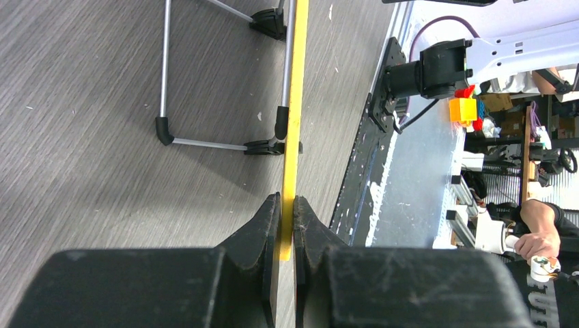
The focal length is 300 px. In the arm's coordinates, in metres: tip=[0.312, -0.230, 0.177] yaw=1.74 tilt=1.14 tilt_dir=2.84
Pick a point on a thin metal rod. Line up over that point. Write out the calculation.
Thin metal rod: at (246, 17)
Where the gripper would land: (158, 195)
Offset right in the picture ≈ 0.089 m
Offset up in the picture ≈ 0.203 m
Picture right, in the arm's axes = (cos(yaw), sin(yaw)) = (cos(1.74), sin(1.74)) = (-0.168, 0.986)
Picture up, in the arm's axes = (-sin(yaw), cos(yaw)) = (-0.986, -0.168)
Move = offset right · picture right + offset up · picture up = 0.089 · (-0.168, 0.986) + 0.203 · (-0.986, -0.168) = (-0.215, 0.054) m
Target = tip + move = (0.312, -0.230) + (-0.215, 0.054) = (0.097, -0.176) m
Length of the move = √((-0.215)² + 0.054²) = 0.222 m
Lined up already (within 0.02 m)? 0.222 ≥ 0.02, so no
